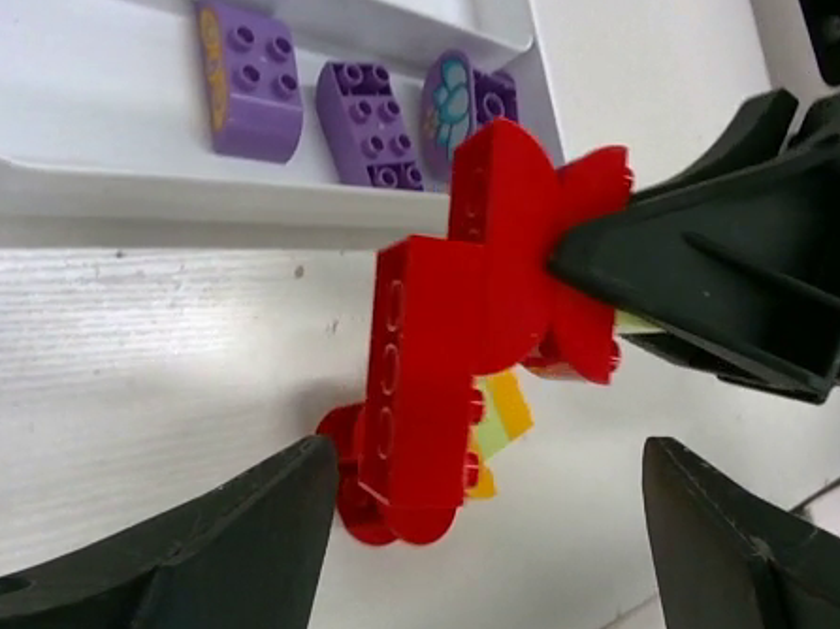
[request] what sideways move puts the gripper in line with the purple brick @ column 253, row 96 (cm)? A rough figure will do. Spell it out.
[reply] Ten centimetres left
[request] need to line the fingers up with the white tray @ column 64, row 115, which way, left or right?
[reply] Left
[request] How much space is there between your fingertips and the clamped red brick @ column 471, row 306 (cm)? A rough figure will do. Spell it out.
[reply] Four centimetres
